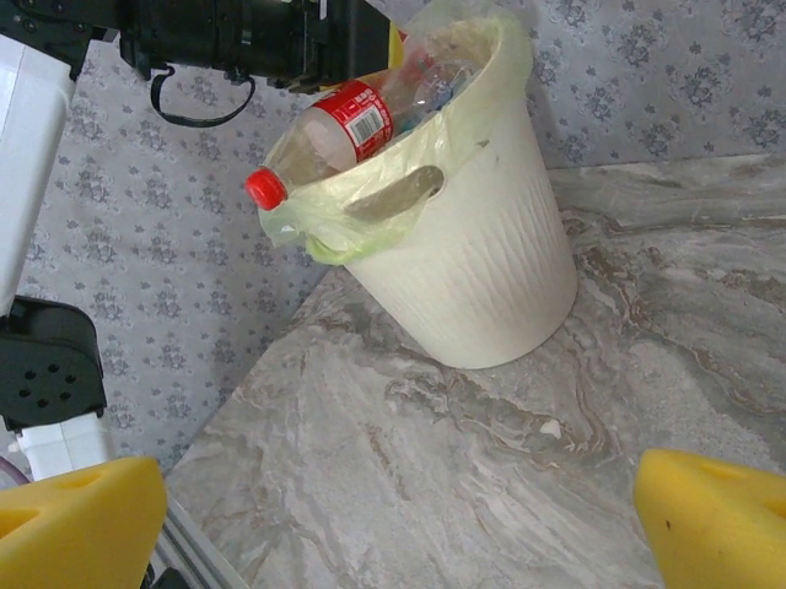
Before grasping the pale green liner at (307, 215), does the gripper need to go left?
yep
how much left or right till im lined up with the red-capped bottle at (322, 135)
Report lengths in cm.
left 5.8 centimetres
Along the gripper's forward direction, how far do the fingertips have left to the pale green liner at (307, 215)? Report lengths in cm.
30.7 centimetres
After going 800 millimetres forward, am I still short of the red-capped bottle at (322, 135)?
nope
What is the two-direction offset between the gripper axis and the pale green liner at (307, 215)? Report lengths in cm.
left 7.0 centimetres, then down 3.5 centimetres
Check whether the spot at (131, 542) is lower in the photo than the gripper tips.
yep
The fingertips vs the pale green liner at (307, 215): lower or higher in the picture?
lower
